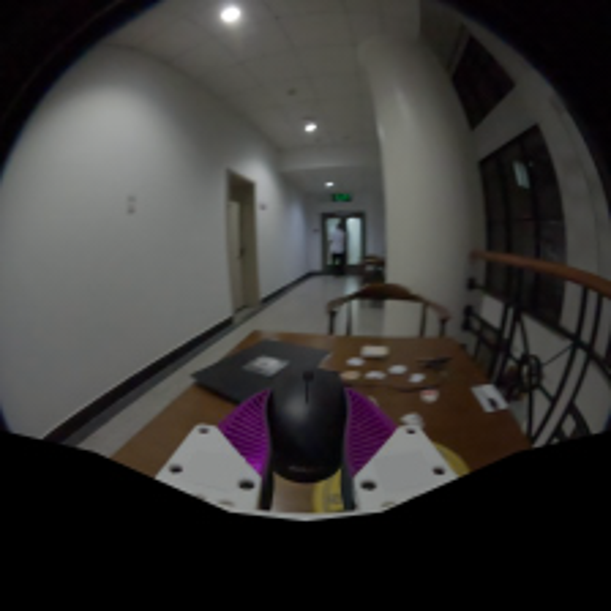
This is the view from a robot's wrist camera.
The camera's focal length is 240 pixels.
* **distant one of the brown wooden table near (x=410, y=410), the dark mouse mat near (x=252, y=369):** dark mouse mat
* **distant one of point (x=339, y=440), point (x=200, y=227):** point (x=200, y=227)
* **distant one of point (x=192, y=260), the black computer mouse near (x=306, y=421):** point (x=192, y=260)
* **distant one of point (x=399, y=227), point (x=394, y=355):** point (x=399, y=227)
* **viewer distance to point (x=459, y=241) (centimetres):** 127.3
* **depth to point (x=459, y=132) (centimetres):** 104.9
